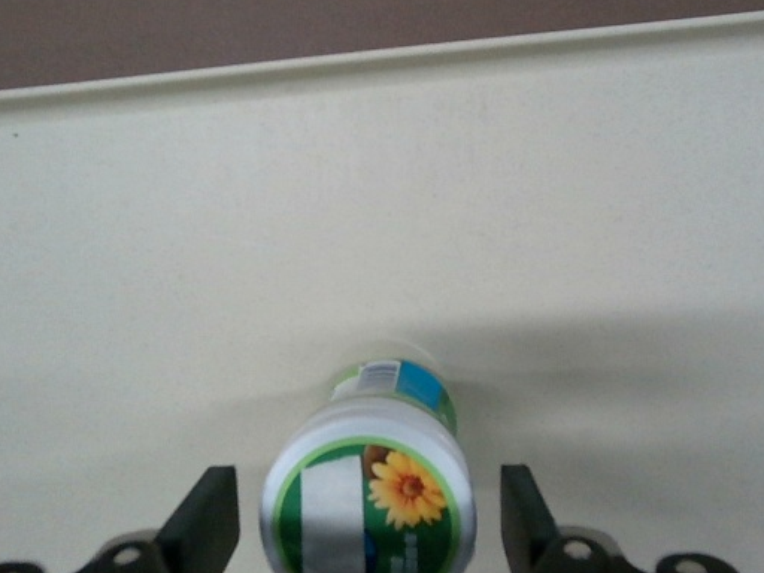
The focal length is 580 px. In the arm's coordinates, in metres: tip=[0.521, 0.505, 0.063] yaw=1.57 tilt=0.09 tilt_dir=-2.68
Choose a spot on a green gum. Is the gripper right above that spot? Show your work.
Green gum: at (369, 523)
Where the gripper would land: (370, 480)
Error right in the picture ≈ 0.001 m
Error up in the picture ≈ -0.007 m
Picture right, in the arm's axes = (cos(yaw), sin(yaw)) = (cos(1.57), sin(1.57)) = (0.001, 1.000)
Picture up, in the arm's axes = (-sin(yaw), cos(yaw)) = (-1.000, 0.001)
Move = error right × picture right + error up × picture up = 0.001 × (0.001, 1.000) + (-0.007) × (-1.000, 0.001) = (0.007, 0.001) m
Target = tip + move = (0.521, 0.505) + (0.007, 0.001) = (0.528, 0.506) m
Length of the move = √(0.007² + 0.001²) = 0.007 m
Lined up (within 0.02 m)? 0.007 < 0.02, so yes
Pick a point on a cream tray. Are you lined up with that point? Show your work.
Cream tray: at (667, 224)
Where the gripper would land: (370, 480)
Error right in the picture ≈ 0.107 m
Error up in the picture ≈ 0.069 m
Picture right, in the arm's axes = (cos(yaw), sin(yaw)) = (cos(1.57), sin(1.57)) = (0.001, 1.000)
Picture up, in the arm's axes = (-sin(yaw), cos(yaw)) = (-1.000, 0.001)
Move = error right × picture right + error up × picture up = 0.107 × (0.001, 1.000) + 0.069 × (-1.000, 0.001) = (-0.069, 0.107) m
Target = tip + move = (0.521, 0.505) + (-0.069, 0.107) = (0.452, 0.612) m
Length of the move = √((-0.069)² + 0.107²) = 0.127 m
Lined up (within 0.02 m)? 0.127 ≥ 0.02, so no
